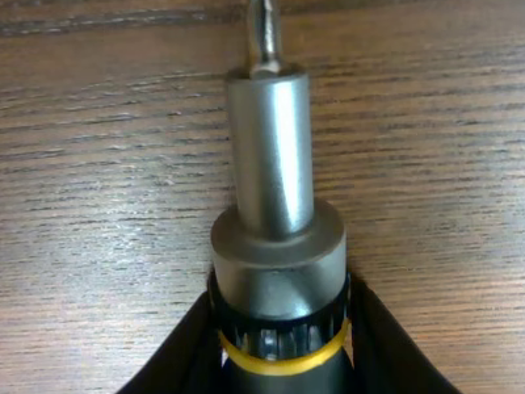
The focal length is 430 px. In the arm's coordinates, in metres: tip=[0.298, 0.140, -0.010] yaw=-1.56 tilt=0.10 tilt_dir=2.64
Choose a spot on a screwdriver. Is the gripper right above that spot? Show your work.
Screwdriver: at (272, 162)
Going straight down, the gripper lands at: (288, 305)
Gap right in the picture ≈ -0.003 m
Gap up in the picture ≈ 0.043 m
Picture right, in the arm's axes = (cos(yaw), sin(yaw)) = (cos(-1.56), sin(-1.56)) = (0.011, -1.000)
Picture up, in the arm's axes = (-sin(yaw), cos(yaw)) = (1.000, 0.011)
Move = gap right × picture right + gap up × picture up = -0.003 × (0.011, -1.000) + 0.043 × (1.000, 0.011) = (0.043, 0.003) m
Goal = tip + move = (0.298, 0.140) + (0.043, 0.003) = (0.341, 0.143) m
Length of the move = √(0.043² + 0.003²) = 0.043 m
Lined up (within 0.02 m)? 0.043 ≥ 0.02, so no
